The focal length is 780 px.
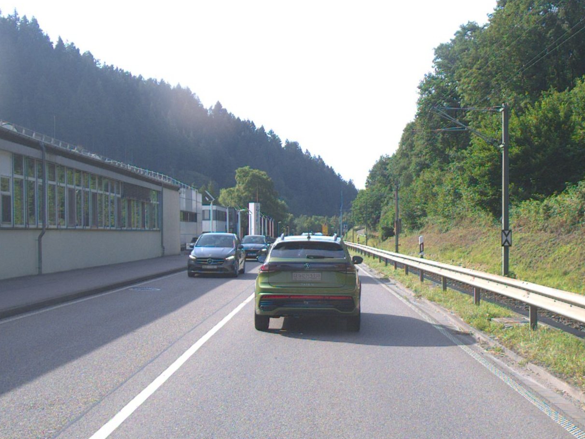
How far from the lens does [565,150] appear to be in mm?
58777

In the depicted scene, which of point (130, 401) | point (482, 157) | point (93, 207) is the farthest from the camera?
point (482, 157)

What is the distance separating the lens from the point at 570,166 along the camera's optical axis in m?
58.1

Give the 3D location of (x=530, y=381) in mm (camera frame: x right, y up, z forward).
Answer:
(2598, -1684, 8385)

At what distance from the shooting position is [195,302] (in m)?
18.0

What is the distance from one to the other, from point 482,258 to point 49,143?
30.4 metres

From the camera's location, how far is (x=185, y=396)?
24.5ft

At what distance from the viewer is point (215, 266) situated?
2857 centimetres

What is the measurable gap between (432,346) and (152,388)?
4550 mm

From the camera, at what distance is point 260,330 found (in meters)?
12.3

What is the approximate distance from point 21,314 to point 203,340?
5260 millimetres

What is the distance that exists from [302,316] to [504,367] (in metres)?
3.45

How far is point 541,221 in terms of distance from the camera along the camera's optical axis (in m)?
49.1

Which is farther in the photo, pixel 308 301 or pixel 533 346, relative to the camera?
pixel 308 301

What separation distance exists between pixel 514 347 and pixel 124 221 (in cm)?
2905

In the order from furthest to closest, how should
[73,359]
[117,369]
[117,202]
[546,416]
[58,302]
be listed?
[117,202], [58,302], [73,359], [117,369], [546,416]

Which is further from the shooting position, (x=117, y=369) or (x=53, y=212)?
(x=53, y=212)

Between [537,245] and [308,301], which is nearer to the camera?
[308,301]

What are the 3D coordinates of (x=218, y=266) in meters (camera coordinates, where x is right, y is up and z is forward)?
(-2.68, -1.63, 28.68)

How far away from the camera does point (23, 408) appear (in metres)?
6.96

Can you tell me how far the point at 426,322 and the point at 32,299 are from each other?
828 cm

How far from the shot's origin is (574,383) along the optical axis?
25.7 feet

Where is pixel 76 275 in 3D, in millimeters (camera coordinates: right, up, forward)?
(-6980, -1733, 25699)
